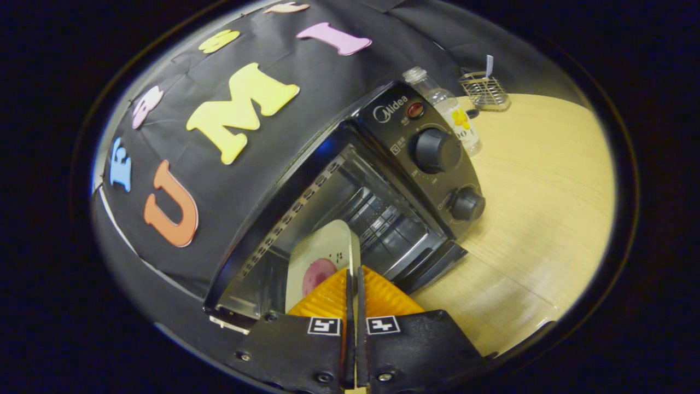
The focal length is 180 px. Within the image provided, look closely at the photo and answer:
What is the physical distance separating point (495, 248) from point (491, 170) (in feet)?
0.45

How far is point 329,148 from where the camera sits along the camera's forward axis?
10.8 cm

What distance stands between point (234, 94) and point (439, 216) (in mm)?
663

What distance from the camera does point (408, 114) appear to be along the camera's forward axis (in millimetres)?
94

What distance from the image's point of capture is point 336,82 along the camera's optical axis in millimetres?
446

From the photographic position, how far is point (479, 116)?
0.930 ft

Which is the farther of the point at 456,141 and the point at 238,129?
the point at 238,129

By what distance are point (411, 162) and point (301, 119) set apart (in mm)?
477

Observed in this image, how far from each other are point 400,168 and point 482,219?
15.5 cm

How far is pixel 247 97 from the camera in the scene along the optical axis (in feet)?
1.29

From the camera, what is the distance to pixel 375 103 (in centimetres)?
8.7

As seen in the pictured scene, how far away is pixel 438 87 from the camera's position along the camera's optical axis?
192 millimetres

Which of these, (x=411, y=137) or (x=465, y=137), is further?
(x=465, y=137)

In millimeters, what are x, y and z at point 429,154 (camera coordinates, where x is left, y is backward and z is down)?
(-49, -98, -33)

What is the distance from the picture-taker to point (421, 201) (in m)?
0.13

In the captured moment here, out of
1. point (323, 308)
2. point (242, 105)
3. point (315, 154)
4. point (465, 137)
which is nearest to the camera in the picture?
point (323, 308)

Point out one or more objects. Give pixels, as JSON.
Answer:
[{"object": "food", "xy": [319, 275]}, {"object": "clear bottle", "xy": [448, 109]}, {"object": "wire rack", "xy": [484, 90]}]

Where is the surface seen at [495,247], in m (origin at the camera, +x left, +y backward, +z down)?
(-0.160, -0.139, 0.059)
